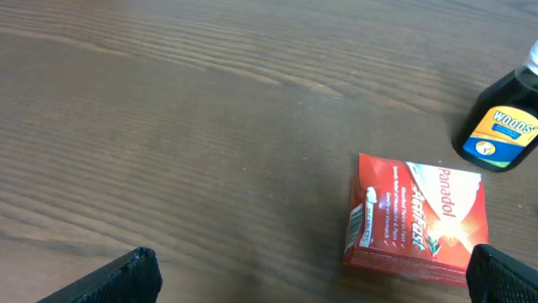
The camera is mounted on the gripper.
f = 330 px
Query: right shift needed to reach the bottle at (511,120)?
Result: Yes
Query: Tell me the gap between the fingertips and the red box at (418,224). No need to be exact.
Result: 12 cm
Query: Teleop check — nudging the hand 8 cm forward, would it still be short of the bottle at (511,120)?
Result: Yes
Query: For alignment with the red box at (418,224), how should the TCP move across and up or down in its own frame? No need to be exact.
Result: 7 cm right; 5 cm down
